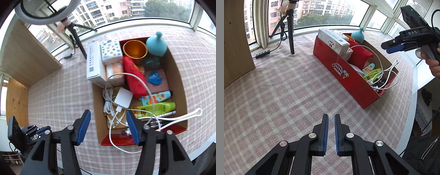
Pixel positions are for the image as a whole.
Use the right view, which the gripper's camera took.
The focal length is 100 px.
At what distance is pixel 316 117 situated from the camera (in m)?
0.243

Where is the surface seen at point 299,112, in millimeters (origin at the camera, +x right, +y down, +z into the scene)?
(-88, 65, 237)

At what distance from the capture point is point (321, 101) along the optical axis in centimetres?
27.4

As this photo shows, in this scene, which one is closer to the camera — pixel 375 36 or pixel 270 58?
pixel 270 58

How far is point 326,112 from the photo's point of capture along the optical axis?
259mm

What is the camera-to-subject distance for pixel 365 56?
32.2 centimetres

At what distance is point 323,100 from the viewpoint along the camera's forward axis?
27.7cm

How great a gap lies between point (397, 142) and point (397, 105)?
173 millimetres

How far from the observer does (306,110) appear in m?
0.245

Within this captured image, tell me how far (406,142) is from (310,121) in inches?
16.34

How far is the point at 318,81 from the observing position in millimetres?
309

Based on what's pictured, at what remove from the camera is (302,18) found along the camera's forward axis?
41.3 cm

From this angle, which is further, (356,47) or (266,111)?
(356,47)

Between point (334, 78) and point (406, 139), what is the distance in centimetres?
41.0

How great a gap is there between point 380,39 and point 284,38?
98.0 cm

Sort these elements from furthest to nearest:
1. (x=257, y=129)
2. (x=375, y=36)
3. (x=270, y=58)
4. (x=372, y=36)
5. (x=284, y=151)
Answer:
(x=375, y=36), (x=372, y=36), (x=270, y=58), (x=257, y=129), (x=284, y=151)

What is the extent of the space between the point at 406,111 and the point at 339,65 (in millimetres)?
401

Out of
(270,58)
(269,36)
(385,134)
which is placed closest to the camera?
(385,134)

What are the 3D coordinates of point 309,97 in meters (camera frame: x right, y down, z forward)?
(-0.065, 0.029, 0.269)

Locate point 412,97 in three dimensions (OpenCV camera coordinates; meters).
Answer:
(0.521, 0.058, 0.450)

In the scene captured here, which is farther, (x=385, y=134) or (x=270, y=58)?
(x=270, y=58)

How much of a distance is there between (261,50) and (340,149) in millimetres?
470

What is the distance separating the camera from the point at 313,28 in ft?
1.659
